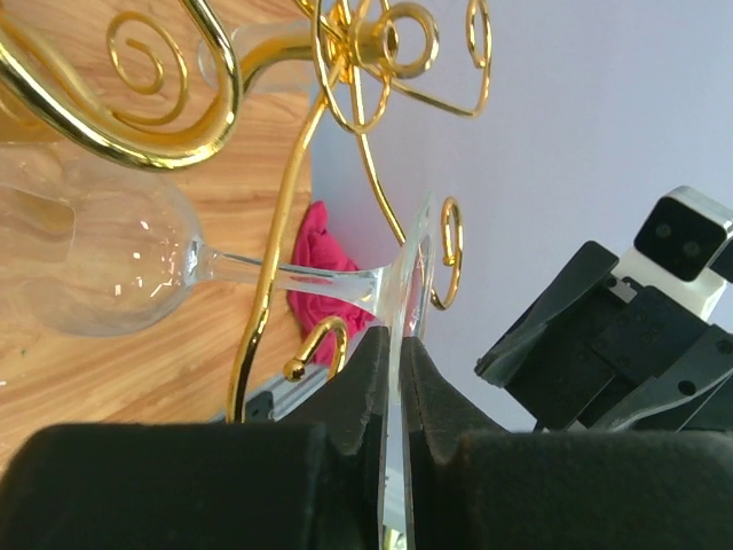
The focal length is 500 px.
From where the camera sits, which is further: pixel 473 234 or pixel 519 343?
pixel 473 234

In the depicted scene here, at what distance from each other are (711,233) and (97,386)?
491 millimetres

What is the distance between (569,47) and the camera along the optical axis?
0.667m

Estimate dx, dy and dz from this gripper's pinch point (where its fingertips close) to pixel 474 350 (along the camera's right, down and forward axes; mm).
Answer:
(172, 104, 661)

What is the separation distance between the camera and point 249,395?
67.6cm

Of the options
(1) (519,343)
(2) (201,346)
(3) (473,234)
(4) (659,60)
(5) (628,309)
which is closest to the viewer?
(1) (519,343)

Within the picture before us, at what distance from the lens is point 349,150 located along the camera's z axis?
0.819 m

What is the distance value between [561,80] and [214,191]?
1.616ft

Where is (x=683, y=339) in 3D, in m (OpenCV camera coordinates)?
(0.170, 0.035, 0.253)

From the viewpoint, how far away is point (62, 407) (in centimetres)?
42.6

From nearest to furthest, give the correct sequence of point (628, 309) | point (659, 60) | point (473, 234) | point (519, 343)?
point (519, 343) < point (628, 309) < point (659, 60) < point (473, 234)

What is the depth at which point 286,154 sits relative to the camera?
0.712m

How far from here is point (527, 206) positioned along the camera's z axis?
73.1 cm

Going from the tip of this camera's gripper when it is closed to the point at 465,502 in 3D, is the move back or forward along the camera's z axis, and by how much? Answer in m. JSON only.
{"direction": "back", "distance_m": 0.112}

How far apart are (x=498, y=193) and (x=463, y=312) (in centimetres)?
20.0

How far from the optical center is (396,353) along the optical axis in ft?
0.415

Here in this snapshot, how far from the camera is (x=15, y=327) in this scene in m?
0.386

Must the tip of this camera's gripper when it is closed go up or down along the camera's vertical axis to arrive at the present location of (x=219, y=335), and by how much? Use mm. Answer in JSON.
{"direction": "down", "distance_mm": 53}

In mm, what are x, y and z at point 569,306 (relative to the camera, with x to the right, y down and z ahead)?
(110, 17, 260)

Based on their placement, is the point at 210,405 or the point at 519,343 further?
the point at 210,405

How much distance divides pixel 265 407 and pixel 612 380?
1.713 ft

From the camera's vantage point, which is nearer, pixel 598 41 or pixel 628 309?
pixel 628 309

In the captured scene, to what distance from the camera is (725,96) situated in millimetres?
605

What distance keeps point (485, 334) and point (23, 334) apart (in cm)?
61.4

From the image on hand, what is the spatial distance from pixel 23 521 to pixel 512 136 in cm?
76.1

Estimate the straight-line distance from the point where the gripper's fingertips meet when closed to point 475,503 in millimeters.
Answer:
115

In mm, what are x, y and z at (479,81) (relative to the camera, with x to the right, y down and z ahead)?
(167, -285, 723)
